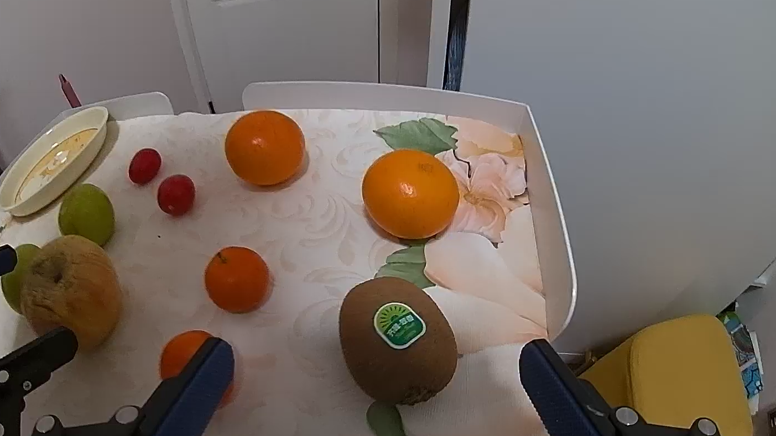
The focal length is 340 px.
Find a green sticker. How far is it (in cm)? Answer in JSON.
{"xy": [399, 325], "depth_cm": 13.4}
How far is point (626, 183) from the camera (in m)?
0.368
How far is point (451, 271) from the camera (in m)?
0.193
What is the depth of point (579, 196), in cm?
40.9
